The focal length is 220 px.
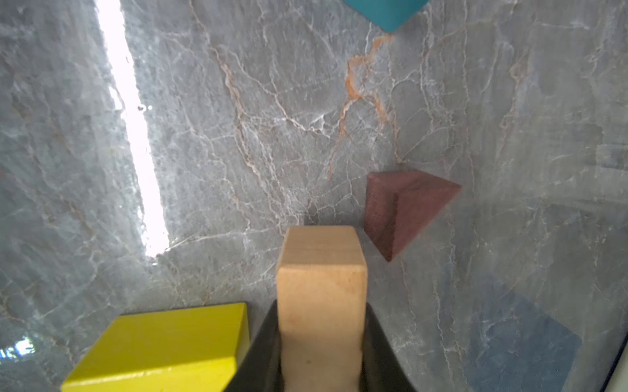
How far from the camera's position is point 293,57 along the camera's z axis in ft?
0.302

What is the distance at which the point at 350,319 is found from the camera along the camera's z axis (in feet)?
0.229

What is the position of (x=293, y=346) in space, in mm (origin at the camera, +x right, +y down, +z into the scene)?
(-8, 47, 71)

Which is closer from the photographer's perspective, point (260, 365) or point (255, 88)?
point (260, 365)

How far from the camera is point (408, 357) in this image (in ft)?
0.497

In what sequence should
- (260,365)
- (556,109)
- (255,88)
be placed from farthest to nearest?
(556,109), (255,88), (260,365)

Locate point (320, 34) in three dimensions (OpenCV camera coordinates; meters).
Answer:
(0.001, -0.060, 0.092)

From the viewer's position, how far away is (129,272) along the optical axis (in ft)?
0.332

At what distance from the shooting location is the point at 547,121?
124 mm

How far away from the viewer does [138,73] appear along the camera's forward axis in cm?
8.3

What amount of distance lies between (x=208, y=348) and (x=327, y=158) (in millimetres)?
92

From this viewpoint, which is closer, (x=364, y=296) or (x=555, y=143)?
(x=364, y=296)

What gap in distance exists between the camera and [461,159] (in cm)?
12.0

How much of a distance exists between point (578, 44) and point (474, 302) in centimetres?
15.0

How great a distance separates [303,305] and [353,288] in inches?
0.64

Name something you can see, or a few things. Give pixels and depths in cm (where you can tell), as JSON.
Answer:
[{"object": "tan wooden bar", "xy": [321, 271], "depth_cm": 6.7}, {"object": "yellow painted bar", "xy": [163, 343], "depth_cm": 9.5}, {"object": "teal block", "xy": [387, 12]}, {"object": "maroon wooden triangle", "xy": [404, 210], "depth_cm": 8.6}, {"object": "grey marbled tabletop", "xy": [237, 135], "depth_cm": 9.5}]

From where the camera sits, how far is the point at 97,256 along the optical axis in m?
0.097

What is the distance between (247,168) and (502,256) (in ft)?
0.545
